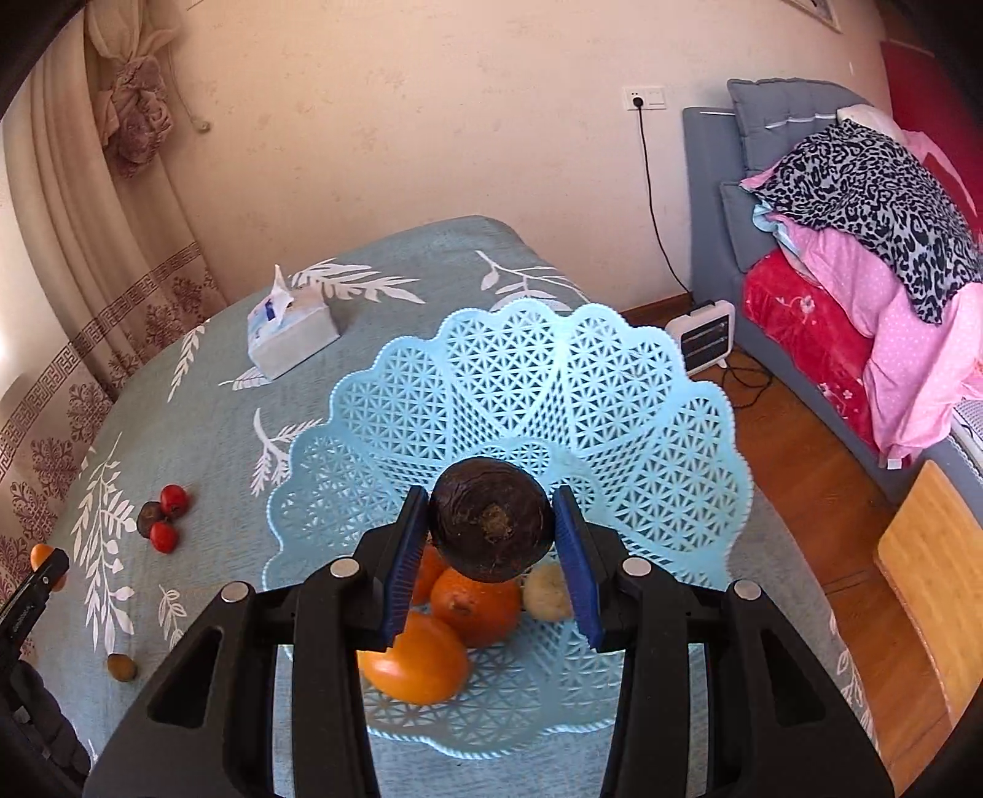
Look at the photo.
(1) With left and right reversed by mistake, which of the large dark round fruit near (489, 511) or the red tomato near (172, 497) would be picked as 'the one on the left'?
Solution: The large dark round fruit
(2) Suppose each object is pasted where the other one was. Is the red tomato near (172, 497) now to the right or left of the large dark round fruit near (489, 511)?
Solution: Right
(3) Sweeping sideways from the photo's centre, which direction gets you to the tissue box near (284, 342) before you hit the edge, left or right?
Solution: Left
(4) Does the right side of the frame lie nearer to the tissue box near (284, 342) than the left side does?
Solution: No
